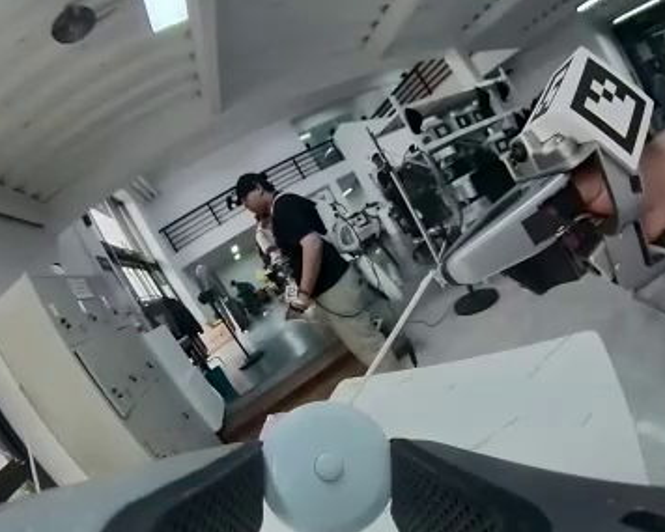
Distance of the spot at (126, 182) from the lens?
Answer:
about 231 cm
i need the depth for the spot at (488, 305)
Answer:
about 226 cm
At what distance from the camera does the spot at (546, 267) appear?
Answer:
about 21 cm
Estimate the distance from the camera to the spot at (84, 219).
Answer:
about 299 cm
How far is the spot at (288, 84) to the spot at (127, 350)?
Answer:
about 285 cm
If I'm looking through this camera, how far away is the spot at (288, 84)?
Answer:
about 273 cm
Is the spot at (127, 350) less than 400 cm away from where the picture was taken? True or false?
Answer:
true
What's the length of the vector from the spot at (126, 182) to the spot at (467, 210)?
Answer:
about 339 cm
